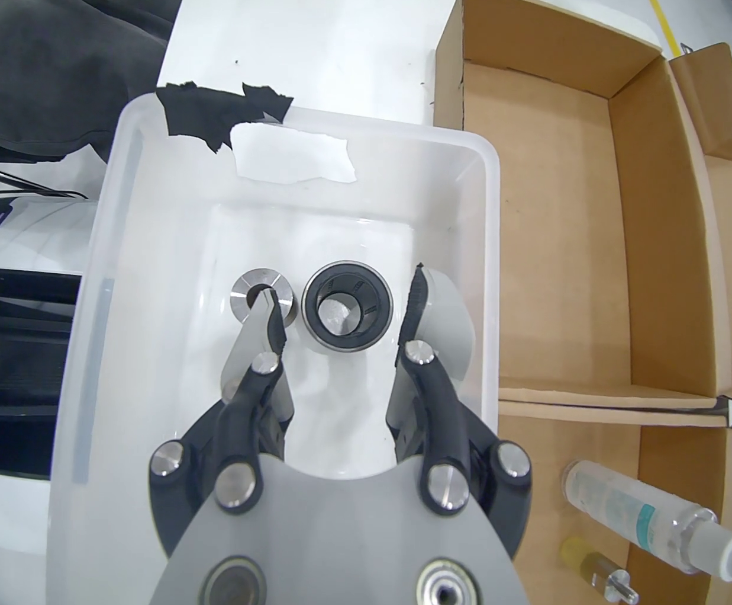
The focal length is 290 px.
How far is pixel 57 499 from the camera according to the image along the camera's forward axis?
0.336 ft

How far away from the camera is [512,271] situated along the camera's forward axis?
24.9cm

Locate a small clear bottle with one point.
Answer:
[648,515]

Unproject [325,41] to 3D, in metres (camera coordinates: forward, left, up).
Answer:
(0.254, 0.040, 0.255)

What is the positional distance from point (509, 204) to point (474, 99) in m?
0.11

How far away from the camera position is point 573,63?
25.6cm

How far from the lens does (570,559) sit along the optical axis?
219mm

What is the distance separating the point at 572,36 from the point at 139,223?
38.4cm

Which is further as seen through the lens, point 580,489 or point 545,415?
point 580,489

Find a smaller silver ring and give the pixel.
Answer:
[256, 285]

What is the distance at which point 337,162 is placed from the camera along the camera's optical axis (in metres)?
0.17

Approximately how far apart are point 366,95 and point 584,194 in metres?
0.23

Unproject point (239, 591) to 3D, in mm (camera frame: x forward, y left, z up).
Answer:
(44, 21, -48)

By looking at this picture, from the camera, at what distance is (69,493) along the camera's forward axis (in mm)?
105

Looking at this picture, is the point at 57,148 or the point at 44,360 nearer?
the point at 57,148

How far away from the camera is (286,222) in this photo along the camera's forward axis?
22.8 cm

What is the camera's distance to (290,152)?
0.16 m

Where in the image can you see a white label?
(292, 154)

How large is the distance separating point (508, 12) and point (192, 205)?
1.032 feet

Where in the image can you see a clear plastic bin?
(485,238)
